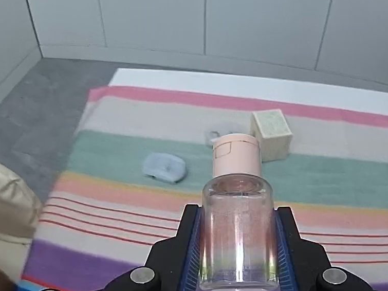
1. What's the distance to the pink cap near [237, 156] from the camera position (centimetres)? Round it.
That's 12 cm.
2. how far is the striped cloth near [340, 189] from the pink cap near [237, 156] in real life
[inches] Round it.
The distance is about 13 in.
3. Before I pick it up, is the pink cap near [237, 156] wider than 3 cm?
no
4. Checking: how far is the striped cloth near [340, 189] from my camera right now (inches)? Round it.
Somewhere near 16 in.
